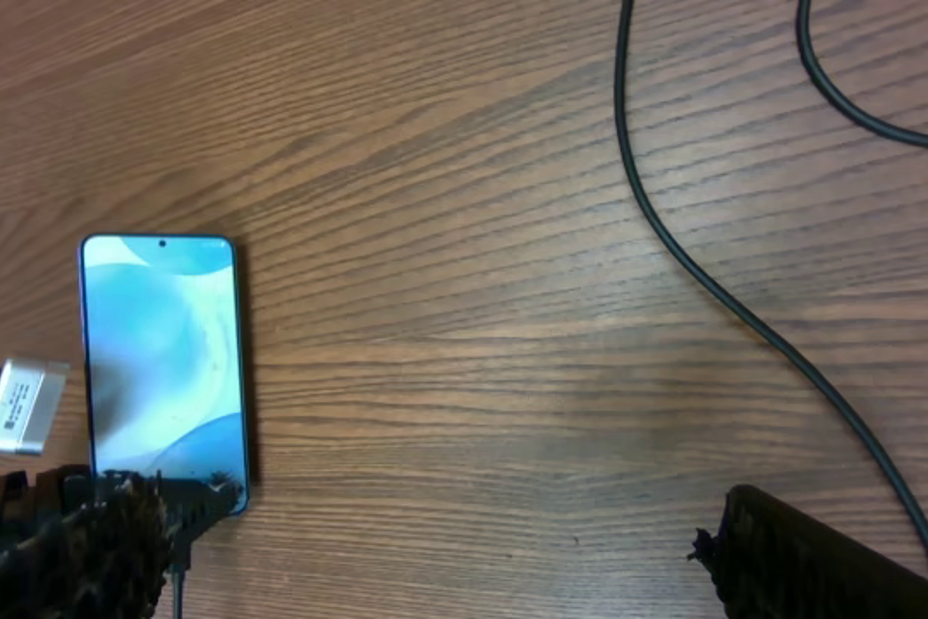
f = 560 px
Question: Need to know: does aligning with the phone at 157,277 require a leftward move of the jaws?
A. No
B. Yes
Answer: B. Yes

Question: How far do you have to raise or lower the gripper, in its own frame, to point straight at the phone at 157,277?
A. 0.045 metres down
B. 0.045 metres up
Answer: A. 0.045 metres down

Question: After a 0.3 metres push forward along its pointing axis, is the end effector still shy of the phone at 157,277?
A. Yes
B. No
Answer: B. No

